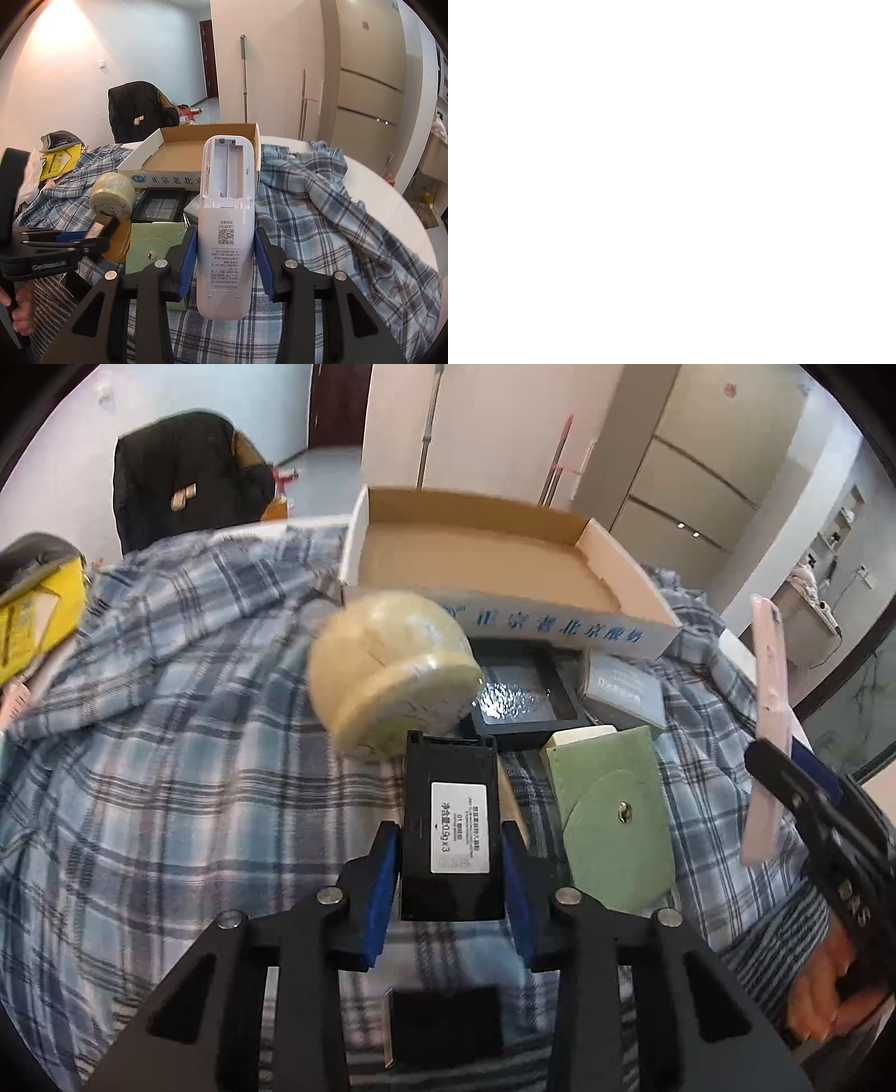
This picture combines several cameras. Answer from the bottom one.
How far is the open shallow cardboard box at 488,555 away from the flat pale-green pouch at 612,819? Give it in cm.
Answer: 24.6 cm
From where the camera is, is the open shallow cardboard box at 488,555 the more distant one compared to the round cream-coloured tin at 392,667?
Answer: yep
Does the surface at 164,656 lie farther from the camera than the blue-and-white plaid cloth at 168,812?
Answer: yep
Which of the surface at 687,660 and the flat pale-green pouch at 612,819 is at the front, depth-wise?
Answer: the flat pale-green pouch at 612,819
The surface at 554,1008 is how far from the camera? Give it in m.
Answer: 0.112 m
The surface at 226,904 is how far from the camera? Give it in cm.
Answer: 11.2 cm
